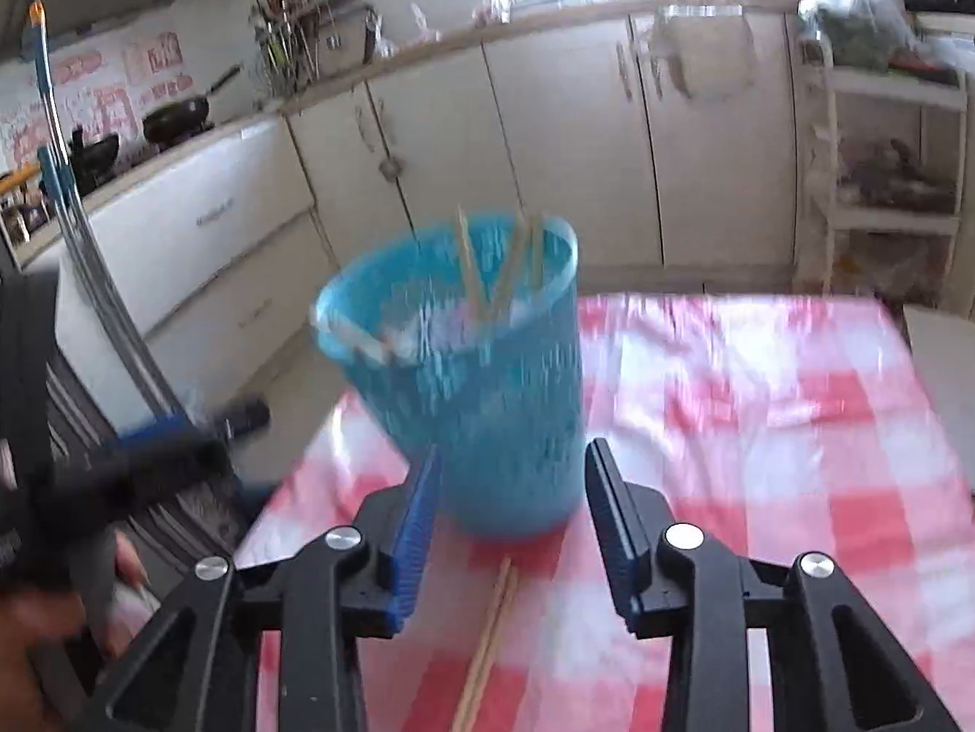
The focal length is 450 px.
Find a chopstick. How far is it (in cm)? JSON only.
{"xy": [508, 577], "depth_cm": 23.4}
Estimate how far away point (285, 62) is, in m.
1.423
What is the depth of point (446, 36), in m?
0.945
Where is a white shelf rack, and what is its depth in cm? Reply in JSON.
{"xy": [837, 210], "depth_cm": 69.1}
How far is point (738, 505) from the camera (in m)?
0.233
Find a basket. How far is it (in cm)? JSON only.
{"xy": [496, 399], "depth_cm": 17.7}
